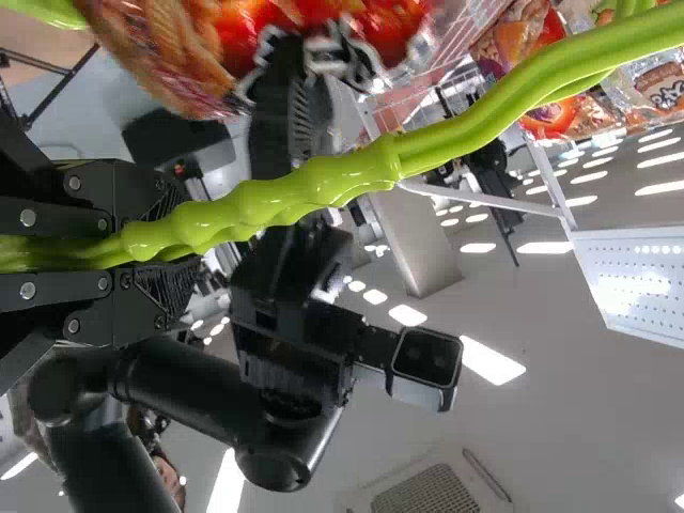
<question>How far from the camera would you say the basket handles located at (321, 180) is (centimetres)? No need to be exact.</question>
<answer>12 cm</answer>
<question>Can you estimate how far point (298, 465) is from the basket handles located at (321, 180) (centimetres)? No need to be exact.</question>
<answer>29 cm</answer>
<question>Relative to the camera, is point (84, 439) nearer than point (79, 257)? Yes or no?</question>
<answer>No</answer>
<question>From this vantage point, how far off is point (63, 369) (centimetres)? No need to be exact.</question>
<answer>44 cm</answer>
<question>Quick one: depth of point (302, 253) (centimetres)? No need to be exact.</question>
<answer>25 cm</answer>
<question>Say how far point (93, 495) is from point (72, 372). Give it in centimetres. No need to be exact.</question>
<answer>13 cm</answer>
